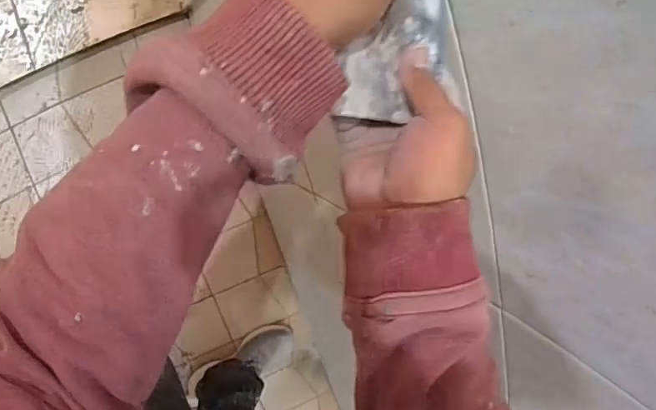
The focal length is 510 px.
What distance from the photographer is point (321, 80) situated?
0.700 feet

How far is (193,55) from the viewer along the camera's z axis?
0.20m

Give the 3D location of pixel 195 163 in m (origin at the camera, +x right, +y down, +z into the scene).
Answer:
(-0.053, -0.018, 0.202)

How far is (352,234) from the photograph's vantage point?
0.26 meters

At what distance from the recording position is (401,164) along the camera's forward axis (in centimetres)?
25.5

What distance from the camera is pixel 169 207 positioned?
0.20m

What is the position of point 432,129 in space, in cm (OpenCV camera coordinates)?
(5.1, -3.9, 25.2)

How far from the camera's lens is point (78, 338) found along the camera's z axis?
0.19 metres

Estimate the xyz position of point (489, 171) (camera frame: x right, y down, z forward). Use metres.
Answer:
(0.106, -0.025, 0.329)

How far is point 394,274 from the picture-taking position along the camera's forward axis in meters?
0.25

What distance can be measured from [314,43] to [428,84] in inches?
3.25

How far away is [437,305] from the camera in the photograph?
0.25 metres

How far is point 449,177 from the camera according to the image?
25.4 centimetres
